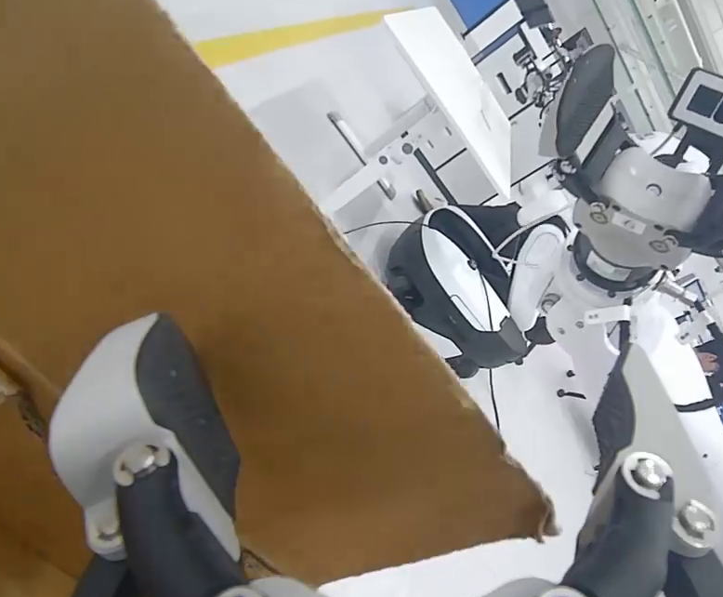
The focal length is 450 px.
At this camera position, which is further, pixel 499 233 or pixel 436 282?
pixel 499 233

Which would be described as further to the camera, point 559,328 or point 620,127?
point 559,328

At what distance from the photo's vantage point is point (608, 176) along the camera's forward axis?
0.808ft

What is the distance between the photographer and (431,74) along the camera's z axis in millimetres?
1266

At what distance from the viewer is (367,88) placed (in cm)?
277.0

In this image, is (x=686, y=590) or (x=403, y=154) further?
(x=403, y=154)

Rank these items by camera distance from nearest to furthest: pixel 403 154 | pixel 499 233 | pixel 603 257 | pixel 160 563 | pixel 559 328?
pixel 160 563, pixel 603 257, pixel 559 328, pixel 403 154, pixel 499 233

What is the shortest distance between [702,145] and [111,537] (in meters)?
0.37

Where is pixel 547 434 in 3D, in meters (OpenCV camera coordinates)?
(1.167, 0.855, 2.644)

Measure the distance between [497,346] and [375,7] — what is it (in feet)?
10.50

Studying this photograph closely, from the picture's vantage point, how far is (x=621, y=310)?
30.4 cm

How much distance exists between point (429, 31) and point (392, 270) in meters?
0.85

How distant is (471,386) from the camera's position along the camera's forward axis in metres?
2.08

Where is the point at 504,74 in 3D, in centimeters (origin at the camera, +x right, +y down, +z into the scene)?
(82.9, -130.7, 258.1)

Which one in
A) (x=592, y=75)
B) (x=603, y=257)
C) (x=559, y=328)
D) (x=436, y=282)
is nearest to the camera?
(x=592, y=75)

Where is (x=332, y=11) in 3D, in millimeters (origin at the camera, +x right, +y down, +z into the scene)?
(-189, -1826, 2915)

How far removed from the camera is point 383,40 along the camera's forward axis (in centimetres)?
347.3

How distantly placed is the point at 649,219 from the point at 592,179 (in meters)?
0.04

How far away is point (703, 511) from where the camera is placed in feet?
0.23

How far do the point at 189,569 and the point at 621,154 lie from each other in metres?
0.28

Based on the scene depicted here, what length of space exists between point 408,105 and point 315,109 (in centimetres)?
130.6

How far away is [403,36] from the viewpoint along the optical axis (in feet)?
4.00

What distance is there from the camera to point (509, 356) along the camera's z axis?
1.86 meters
